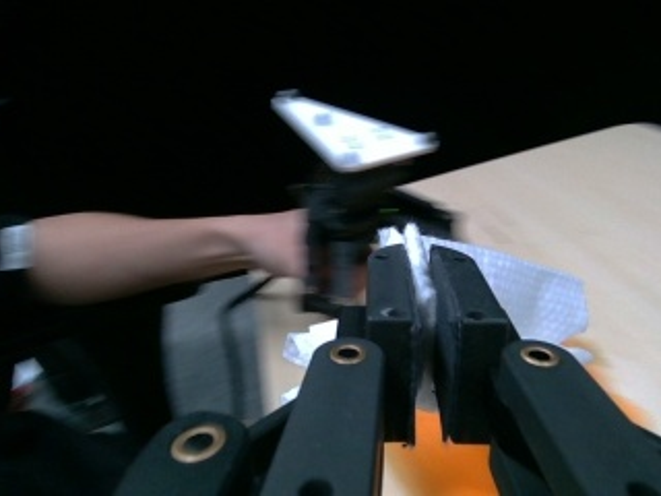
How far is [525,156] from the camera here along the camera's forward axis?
2.028ft

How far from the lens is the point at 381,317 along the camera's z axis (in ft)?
0.24

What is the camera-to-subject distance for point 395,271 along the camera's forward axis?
0.09 metres

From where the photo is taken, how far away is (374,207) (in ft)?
1.00

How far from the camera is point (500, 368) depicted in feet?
0.23

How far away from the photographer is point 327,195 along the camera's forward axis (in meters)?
0.29

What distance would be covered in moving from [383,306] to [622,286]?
373 millimetres

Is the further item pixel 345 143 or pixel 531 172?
pixel 531 172

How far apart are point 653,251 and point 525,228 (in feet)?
0.40

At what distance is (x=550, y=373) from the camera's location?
0.06 meters

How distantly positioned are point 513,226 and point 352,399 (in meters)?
0.46

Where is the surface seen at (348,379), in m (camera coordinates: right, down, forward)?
(0.003, 0.019, 0.064)

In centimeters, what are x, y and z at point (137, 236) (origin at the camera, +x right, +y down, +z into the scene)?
(-16.1, -1.0, 39.3)

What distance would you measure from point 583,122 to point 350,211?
0.77 metres

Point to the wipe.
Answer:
(527, 290)

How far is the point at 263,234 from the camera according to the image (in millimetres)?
359

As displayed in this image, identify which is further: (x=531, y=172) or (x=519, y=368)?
(x=531, y=172)

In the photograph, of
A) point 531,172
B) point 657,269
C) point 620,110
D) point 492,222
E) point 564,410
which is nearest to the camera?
point 564,410
